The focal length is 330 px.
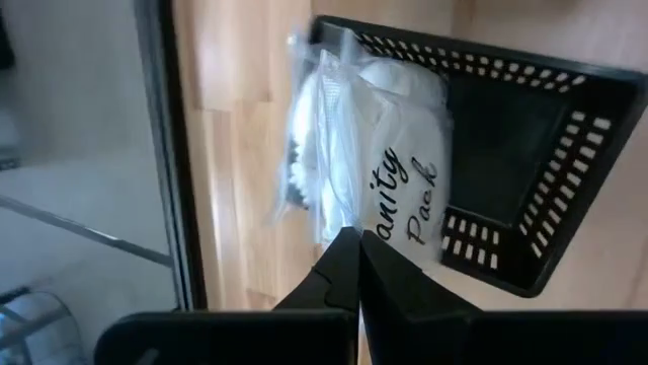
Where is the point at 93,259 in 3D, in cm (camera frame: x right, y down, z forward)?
(-147.9, 46.5, 205.8)

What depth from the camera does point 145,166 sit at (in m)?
1.68

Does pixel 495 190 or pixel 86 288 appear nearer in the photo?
pixel 495 190

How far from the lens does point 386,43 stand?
6.54 inches

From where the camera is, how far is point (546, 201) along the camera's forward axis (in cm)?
17.6

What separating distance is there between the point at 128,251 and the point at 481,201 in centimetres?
211.6

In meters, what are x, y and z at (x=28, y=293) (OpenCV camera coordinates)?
(-2.312, 0.836, 2.518)

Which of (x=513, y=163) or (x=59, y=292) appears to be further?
(x=59, y=292)

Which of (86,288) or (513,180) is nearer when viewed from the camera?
(513,180)

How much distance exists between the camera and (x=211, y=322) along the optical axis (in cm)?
3.5

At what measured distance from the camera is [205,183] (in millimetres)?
323

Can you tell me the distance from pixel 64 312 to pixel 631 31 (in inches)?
128.14

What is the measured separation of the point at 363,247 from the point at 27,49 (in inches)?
100.94

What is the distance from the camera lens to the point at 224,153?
0.990 feet

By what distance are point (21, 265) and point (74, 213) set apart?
989mm

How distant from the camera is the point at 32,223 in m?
2.28

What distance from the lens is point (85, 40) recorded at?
64.01 inches
